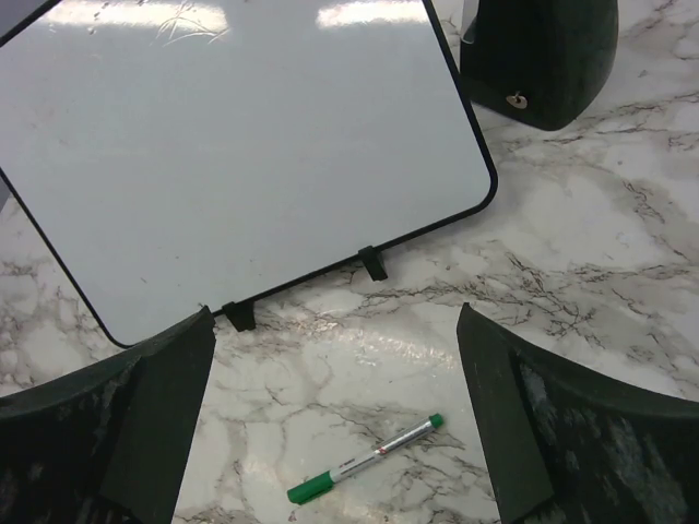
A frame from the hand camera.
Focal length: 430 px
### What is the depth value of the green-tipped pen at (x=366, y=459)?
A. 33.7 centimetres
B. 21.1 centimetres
A

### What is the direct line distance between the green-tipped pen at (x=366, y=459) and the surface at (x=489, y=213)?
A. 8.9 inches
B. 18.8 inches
A

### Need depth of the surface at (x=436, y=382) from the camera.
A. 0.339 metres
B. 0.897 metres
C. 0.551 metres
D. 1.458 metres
A

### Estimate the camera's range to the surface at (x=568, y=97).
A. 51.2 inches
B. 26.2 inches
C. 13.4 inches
C

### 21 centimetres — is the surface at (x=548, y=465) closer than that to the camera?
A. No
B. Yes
B

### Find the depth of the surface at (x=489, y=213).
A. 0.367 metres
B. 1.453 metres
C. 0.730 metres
A

